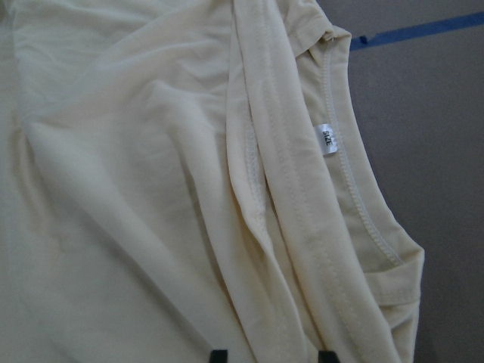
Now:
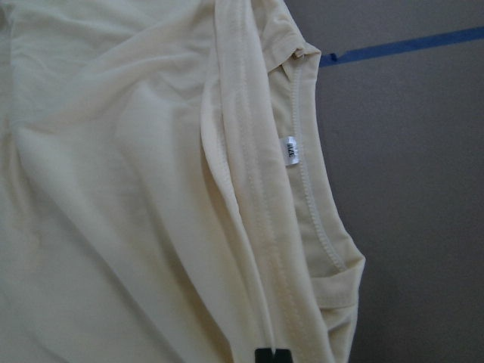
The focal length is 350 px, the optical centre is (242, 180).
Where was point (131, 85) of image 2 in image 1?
[146, 74]
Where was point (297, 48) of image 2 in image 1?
[326, 32]
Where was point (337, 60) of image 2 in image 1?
[368, 43]
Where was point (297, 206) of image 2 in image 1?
[340, 197]
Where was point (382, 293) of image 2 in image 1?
[442, 288]
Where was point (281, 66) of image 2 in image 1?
[308, 50]
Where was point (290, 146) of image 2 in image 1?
[326, 134]
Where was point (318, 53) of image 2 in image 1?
[349, 36]
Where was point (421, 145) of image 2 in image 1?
[468, 129]
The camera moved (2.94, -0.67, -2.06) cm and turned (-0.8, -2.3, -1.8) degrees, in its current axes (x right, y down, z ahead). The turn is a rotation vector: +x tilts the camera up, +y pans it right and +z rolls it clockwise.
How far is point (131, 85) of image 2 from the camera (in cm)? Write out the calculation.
Same point in image 1: (146, 74)
Lens distortion: small
Corrected for the turn = (146, 74) rotated by (0.8, 2.3, 1.8) degrees = (164, 67)
Parallax in x = 164 - 131 = 33 px
Pixels from centre = 164 - 242 = -78 px
Depth = (focal length * move right - pixels from centre * move ahead) / parallax = (350 * 2.94 - (-78) * (-2.06)) / 33 = (1029 - 160.68) / 33 = 868.32 / 33 = 26.3 cm
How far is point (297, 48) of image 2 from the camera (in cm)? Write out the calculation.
Same point in image 1: (326, 32)
Lens distortion: small
Corrected for the turn = (326, 32) rotated by (0.8, 2.3, 1.8) degrees = (346, 28)
Parallax in x = 346 - 297 = 49 px
Pixels from centre = 346 - 242 = 104 px
Depth = (focal length * move right - pixels from centre * move ahead) / parallax = (350 * 2.94 - 104 * (-2.06)) / 49 = (1029 - (-214.24)) / 49 = 1243.24 / 49 = 25.4 cm
